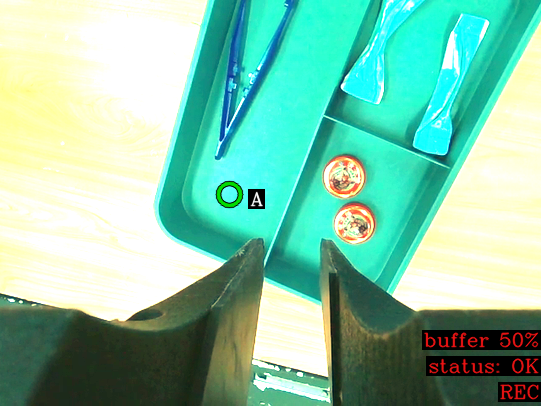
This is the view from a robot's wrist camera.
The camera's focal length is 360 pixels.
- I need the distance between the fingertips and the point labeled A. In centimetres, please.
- approx. 10.8 cm
